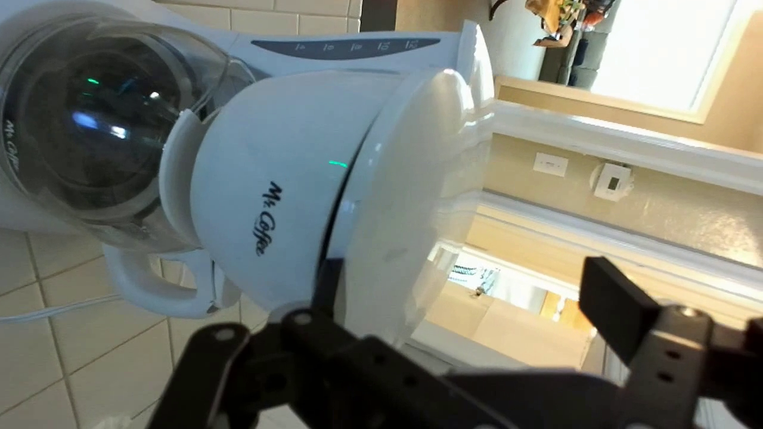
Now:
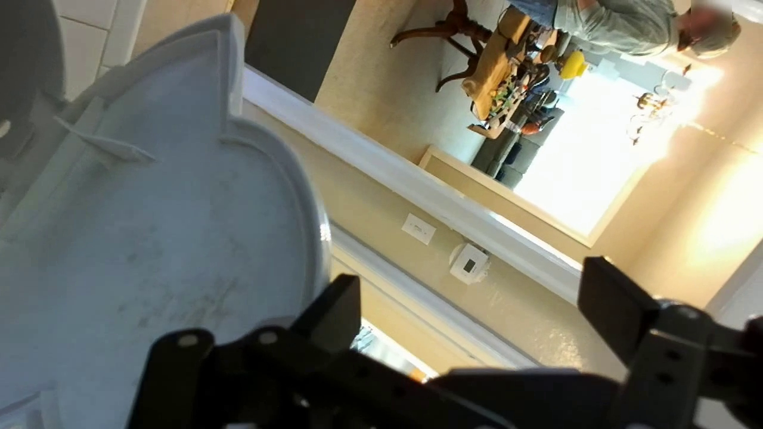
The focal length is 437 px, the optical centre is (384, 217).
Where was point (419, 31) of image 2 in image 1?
out of view
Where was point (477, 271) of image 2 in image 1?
[623, 186]
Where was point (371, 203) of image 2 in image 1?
[495, 155]
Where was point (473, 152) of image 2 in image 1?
[537, 66]
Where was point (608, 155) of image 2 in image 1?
[697, 18]
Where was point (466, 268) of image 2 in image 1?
[610, 186]
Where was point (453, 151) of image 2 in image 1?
[519, 73]
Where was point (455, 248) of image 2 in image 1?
[592, 171]
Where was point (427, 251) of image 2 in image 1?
[565, 182]
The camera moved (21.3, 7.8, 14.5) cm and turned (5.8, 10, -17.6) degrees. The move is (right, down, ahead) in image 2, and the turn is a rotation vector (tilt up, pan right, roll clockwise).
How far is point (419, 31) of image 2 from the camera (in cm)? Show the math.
Same point in image 1: out of view, so can't triangulate
Depth by eye ≈ 343.9 cm
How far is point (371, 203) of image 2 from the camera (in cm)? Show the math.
Same point in image 1: (495, 155)
Lens distortion: small
Without the rotation = (495, 155) rotated by (-5.8, -10, 17.6) degrees = (423, 224)
Disparity in x = 423 − 371 = 52 px
Pixels from centre = 423 − 384 = 39 px
Depth = (focal length × move right − pixels from centre × move ahead) / disparity = (437 × 21.3 − 39 × 14.5) / 52 = (9308.1 − 565.5) / 52 = 8742.6 / 52 = 168.1 cm
